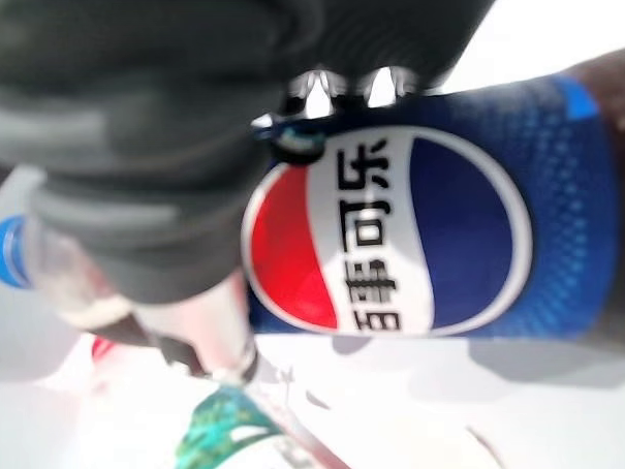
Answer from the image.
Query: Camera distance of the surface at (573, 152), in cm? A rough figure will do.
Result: ~7 cm
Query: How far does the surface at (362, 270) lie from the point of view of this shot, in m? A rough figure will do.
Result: ~0.08 m
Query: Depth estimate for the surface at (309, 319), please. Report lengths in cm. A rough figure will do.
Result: ~9 cm
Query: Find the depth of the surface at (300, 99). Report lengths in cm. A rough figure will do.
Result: ~11 cm
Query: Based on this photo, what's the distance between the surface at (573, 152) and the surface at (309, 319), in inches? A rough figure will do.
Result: ~3 in
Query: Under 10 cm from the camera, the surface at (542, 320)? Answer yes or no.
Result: yes
